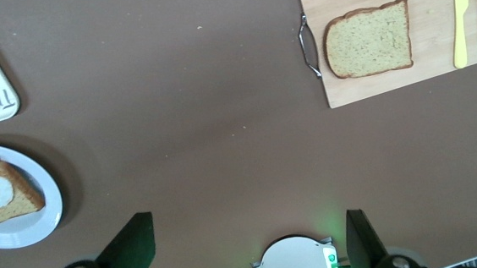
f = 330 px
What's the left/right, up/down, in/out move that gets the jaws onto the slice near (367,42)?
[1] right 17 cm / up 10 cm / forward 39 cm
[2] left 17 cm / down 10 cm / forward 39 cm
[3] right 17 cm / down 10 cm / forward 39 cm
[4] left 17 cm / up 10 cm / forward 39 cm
[1] right 17 cm / up 10 cm / forward 39 cm
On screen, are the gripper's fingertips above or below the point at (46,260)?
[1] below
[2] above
[2] above
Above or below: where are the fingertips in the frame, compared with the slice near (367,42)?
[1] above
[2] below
[2] below
